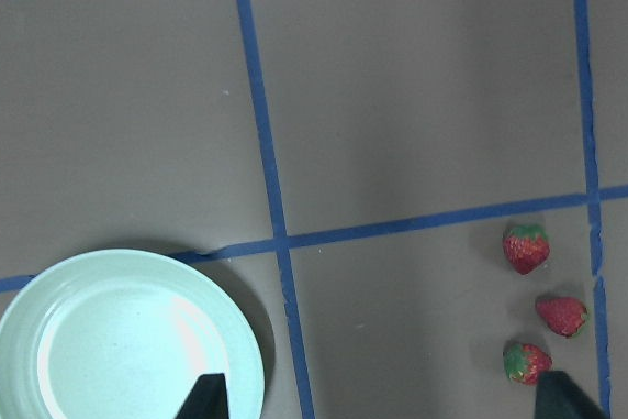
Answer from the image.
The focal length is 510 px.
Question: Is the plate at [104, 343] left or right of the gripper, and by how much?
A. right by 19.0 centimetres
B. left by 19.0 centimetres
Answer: B

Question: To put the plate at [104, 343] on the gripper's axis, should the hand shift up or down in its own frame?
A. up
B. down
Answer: B

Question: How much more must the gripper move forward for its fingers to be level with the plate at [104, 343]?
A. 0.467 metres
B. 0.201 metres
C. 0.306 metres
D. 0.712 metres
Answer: B

